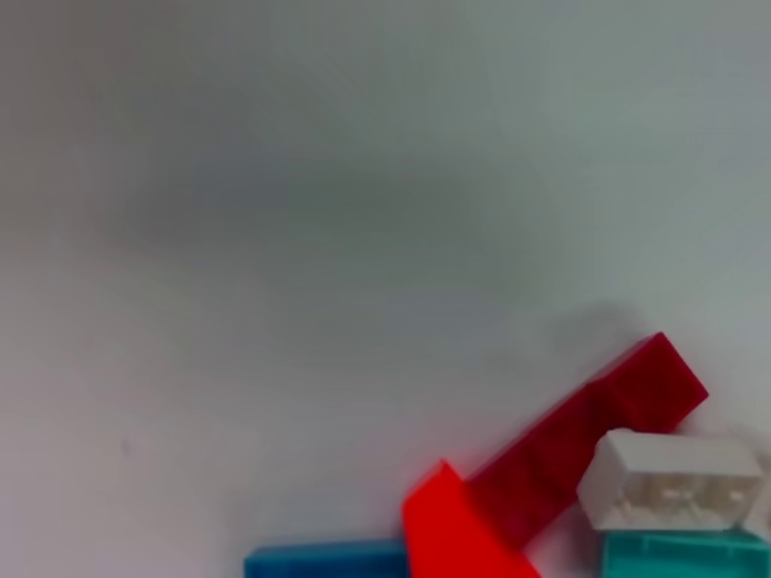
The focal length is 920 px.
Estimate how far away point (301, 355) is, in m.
0.187
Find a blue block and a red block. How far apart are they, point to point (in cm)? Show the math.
Blue block: at (634, 554), depth ≈ 17.5 cm
Red block: at (648, 390), depth ≈ 17.8 cm
Difference in the image plane ≈ 3.0 cm
Depth difference = 17.8 − 17.5 = 0.3 cm
Total distance = √(difference in the image plane² + depth difference²) = √(3.0² + 0.3²) = 3.0 cm
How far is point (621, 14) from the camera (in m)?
0.191
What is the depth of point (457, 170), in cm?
18.9
